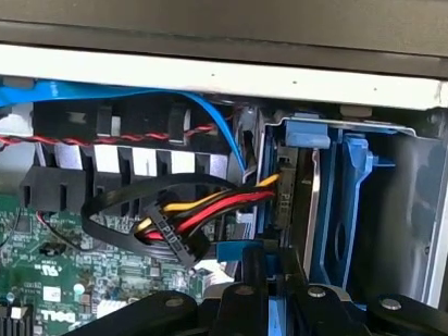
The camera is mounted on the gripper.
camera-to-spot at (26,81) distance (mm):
159
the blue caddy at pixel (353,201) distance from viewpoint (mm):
194
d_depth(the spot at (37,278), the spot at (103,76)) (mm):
189
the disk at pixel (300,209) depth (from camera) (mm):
178
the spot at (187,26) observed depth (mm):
143
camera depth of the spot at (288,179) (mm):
165
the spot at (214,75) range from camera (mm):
147
